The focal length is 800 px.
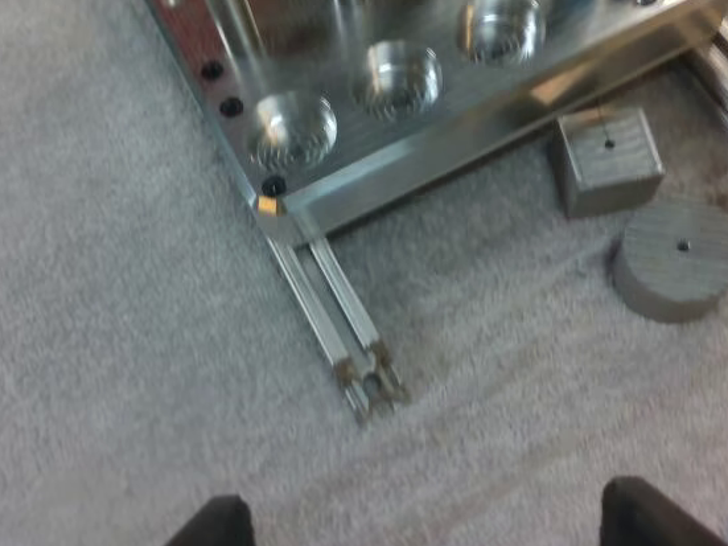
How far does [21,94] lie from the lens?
45.0 centimetres

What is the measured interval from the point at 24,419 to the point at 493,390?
21.3 centimetres

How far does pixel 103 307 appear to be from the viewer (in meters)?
0.393

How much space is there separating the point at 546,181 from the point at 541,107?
0.040 metres

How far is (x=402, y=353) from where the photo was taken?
0.366m

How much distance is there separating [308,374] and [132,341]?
8.6 cm

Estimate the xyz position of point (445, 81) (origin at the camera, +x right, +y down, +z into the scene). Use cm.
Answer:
(3.6, -8.4, 35.5)

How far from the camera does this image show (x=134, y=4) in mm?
467

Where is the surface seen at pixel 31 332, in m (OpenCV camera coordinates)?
(-0.158, 0.028, 0.392)

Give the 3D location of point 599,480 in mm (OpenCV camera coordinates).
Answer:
(99, 87, 333)

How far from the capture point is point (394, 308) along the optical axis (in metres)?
0.375

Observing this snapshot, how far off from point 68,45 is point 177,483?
25.6 cm

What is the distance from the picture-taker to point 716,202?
1.223ft

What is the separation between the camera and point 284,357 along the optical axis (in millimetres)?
371

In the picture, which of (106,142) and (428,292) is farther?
(106,142)

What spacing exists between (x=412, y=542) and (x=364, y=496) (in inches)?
1.10

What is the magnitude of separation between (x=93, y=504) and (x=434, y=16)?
263 millimetres

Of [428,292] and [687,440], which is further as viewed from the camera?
[428,292]

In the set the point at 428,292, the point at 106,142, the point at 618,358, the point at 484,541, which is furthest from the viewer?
the point at 106,142

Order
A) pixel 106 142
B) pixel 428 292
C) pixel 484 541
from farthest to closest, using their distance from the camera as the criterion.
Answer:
pixel 106 142 → pixel 428 292 → pixel 484 541

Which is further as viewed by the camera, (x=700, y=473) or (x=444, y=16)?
(x=444, y=16)

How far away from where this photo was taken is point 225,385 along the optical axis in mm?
369

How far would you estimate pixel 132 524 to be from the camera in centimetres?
34.8
